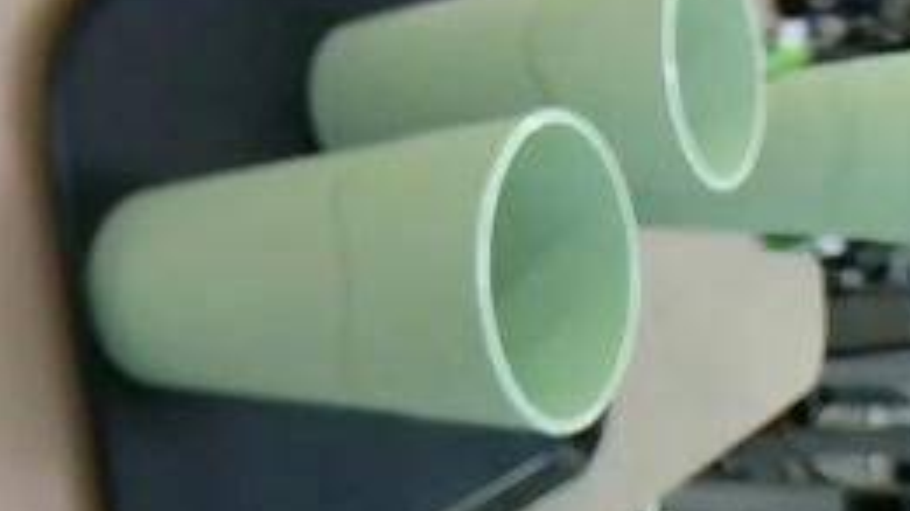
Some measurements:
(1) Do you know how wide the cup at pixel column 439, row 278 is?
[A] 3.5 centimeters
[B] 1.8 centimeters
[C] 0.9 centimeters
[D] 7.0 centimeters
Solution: D
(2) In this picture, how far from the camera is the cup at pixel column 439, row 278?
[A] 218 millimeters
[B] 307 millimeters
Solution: B
